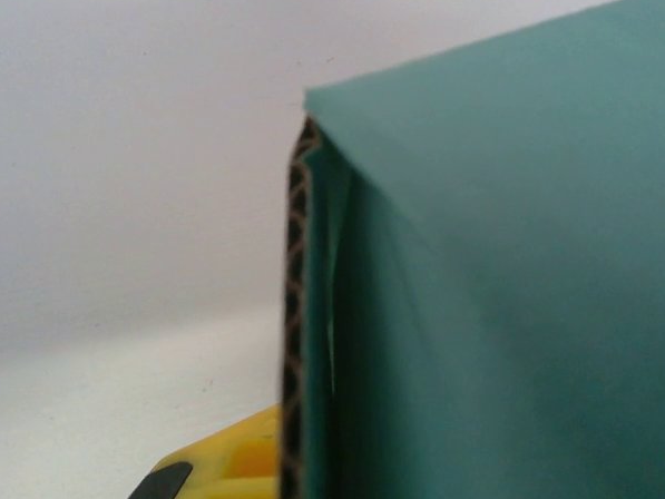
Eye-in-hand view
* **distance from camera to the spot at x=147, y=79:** 8.2 in
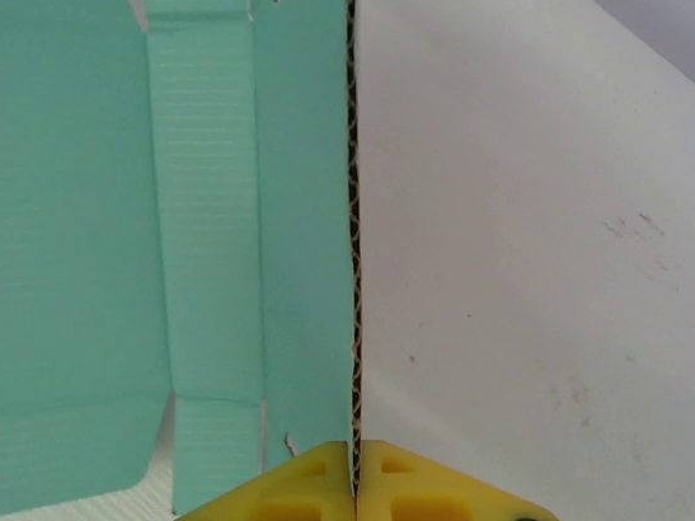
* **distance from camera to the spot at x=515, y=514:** 2.5 in
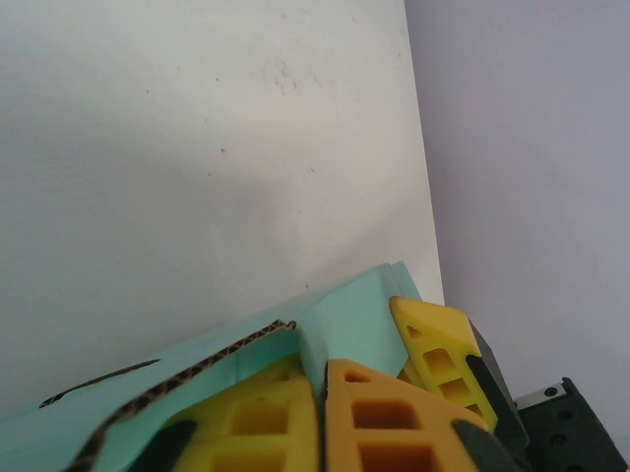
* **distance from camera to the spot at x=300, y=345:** 3.6 in
